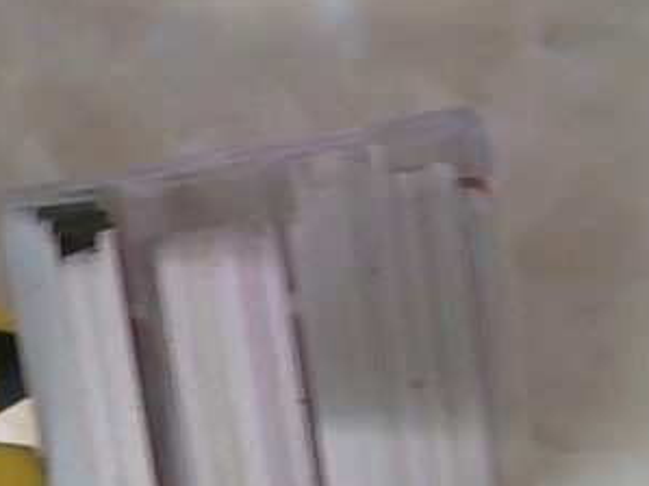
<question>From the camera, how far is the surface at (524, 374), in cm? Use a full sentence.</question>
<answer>The estimated depth of the surface at (524, 374) from the camera is 17.9 cm.</answer>
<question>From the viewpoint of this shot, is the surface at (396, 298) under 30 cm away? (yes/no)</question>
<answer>yes</answer>
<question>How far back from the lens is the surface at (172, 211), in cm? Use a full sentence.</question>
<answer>The distance between the lens and the surface at (172, 211) is 14.1 cm.</answer>
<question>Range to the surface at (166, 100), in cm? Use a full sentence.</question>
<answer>From where the picture was taken, the surface at (166, 100) is about 20.0 cm away.</answer>
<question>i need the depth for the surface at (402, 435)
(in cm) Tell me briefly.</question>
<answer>The surface at (402, 435) is at a depth of 11.6 cm.</answer>
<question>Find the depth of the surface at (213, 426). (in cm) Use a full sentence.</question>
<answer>By my estimate, the surface at (213, 426) is 13.4 cm from the camera.</answer>
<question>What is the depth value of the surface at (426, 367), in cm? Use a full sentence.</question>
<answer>The z-distance from the camera to the surface at (426, 367) is 11.4 cm.</answer>
